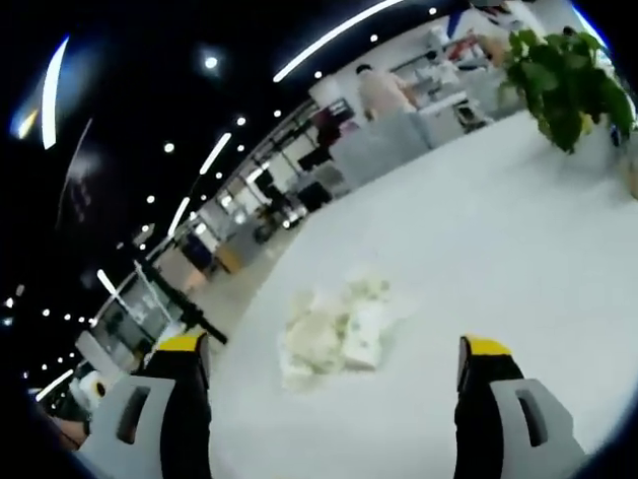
Looking from the camera, how much further away is pixel 220,174 than pixel 349,359 in m?
4.82
Which is the far one, pixel 231,299 or pixel 159,265?
pixel 159,265
Depth to pixel 281,63, please. Give it in m.
2.79
Could you estimate how far pixel 278,413 is from the camera in m?
0.27
